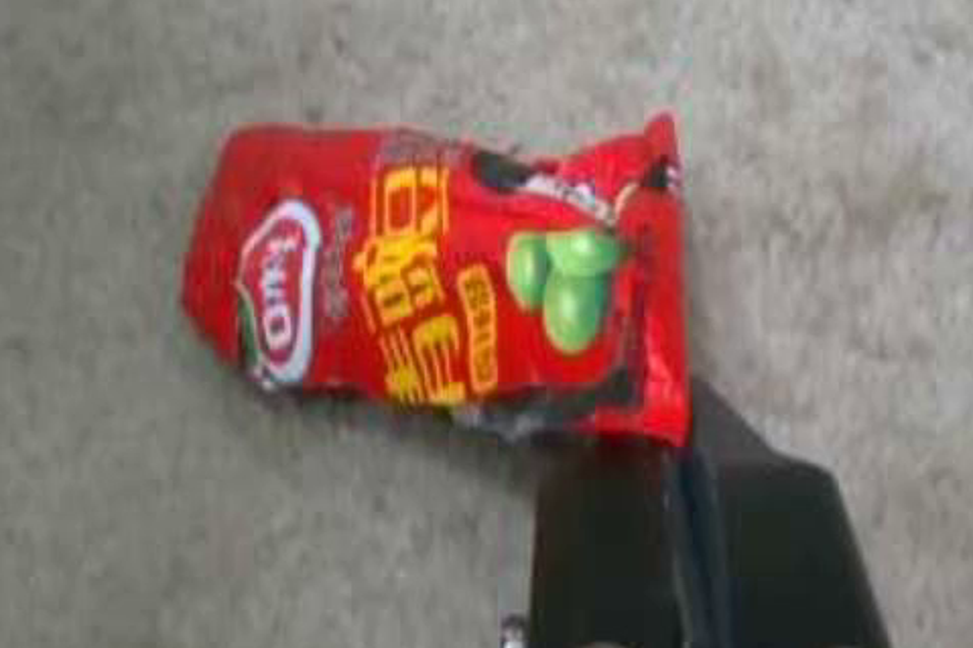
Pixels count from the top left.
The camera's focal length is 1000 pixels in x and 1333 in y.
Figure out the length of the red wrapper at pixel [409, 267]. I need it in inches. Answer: Maybe 2.8 inches.
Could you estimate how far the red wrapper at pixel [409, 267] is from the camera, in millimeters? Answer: That's 131 millimeters.
